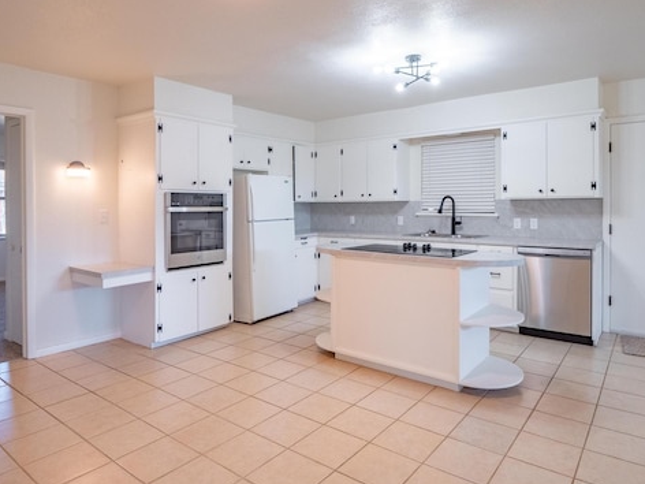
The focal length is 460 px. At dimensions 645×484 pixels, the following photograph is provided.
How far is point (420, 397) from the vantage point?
3.21 m

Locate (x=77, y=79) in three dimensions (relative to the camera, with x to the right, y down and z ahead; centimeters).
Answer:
(-229, -151, 417)

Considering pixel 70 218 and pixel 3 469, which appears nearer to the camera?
pixel 3 469

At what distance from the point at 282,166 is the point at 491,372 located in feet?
12.2

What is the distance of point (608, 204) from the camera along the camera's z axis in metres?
4.55

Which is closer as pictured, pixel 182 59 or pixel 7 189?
pixel 182 59

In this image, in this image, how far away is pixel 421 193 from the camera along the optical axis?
232 inches

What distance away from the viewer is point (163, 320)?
4314 millimetres

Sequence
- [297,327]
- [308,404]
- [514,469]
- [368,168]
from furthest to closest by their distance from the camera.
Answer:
[368,168]
[297,327]
[308,404]
[514,469]

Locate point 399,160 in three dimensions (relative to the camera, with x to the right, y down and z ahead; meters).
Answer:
(0.98, -1.04, 5.75)

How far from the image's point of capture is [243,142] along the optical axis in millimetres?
5469

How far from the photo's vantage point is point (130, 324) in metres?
4.55

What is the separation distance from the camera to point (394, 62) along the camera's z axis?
12.2 ft

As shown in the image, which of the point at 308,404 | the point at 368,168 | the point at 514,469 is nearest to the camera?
the point at 514,469

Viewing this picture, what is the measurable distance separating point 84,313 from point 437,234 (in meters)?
3.92

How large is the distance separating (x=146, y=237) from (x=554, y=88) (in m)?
4.20

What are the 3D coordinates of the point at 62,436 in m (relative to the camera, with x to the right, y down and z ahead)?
(-1.51, 1.12, 2.72)

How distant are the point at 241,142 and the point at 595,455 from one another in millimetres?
4464

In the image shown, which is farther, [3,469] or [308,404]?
[308,404]

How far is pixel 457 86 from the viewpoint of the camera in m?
4.56

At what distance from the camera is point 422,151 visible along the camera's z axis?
5.81 m

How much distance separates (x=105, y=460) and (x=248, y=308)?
8.72 feet

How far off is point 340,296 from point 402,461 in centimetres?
158
